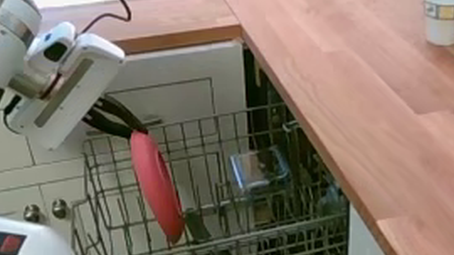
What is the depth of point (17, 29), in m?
0.842
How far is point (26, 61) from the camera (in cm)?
93.1
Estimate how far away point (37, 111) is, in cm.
100.0
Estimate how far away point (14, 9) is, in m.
0.838
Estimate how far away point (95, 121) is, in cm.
103.7
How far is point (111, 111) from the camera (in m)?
1.034
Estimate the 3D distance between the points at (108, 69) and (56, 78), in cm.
7.5
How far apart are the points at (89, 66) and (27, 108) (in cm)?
11.8
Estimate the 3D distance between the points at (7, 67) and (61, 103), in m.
0.161
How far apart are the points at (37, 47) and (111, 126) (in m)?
0.169
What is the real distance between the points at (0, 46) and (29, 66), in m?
0.108
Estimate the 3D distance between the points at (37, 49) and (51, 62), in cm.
2.7
